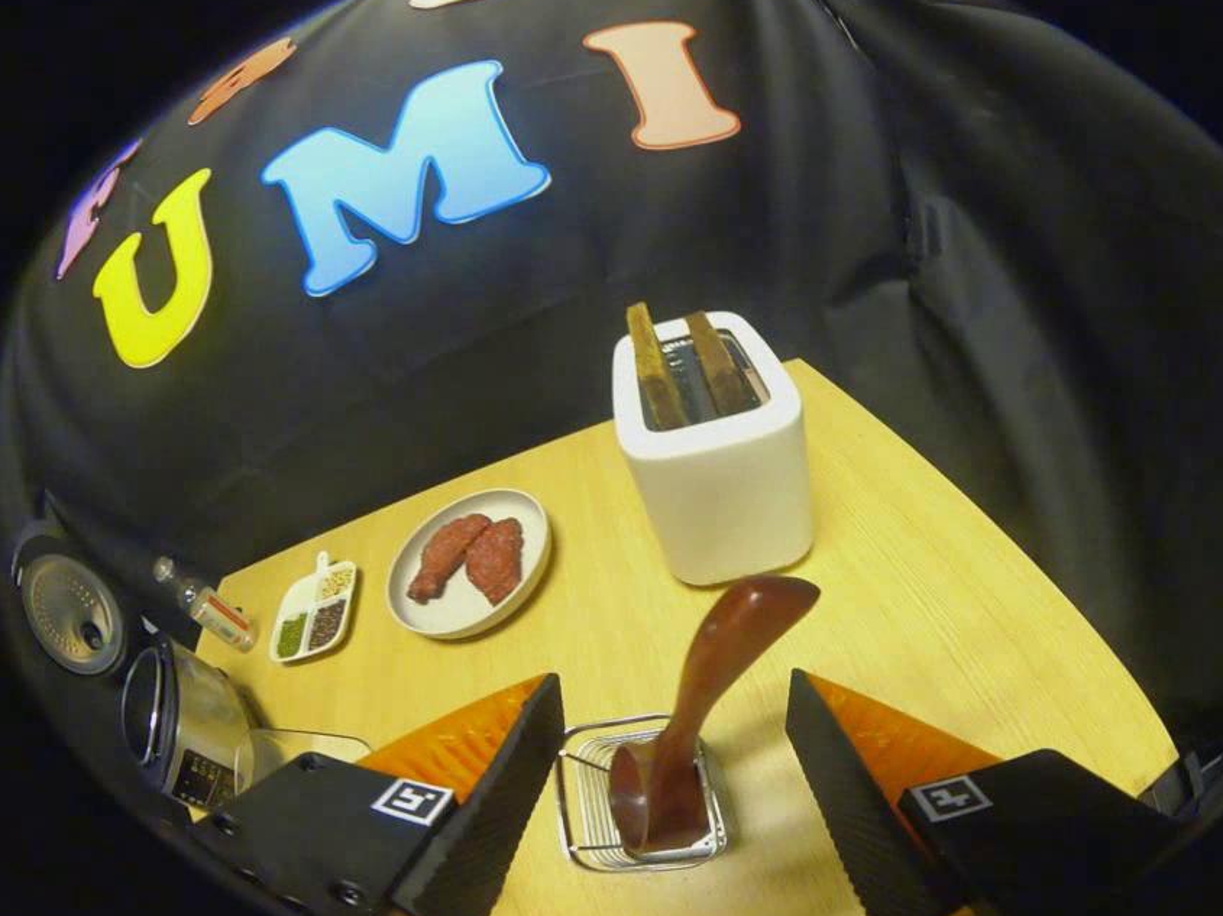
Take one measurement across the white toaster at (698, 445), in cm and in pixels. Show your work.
Actual span ≈ 11.2 cm
Edges: (622, 452), (805, 437)
Span in the image = √((805 - 622)² + (452 - 437)²) = 184 px
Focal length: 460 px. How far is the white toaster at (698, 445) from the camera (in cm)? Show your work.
Distance = focal length × actual span / span in the image = 460 × 11.2 / 184 = 28.0 cm
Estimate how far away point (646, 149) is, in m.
0.436
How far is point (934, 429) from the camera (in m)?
0.741
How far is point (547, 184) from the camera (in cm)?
43.0
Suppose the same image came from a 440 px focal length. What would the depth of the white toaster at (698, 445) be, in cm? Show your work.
Distance = focal length × actual span / span in the image = 440 × 11.2 / 184 = 26.8 cm
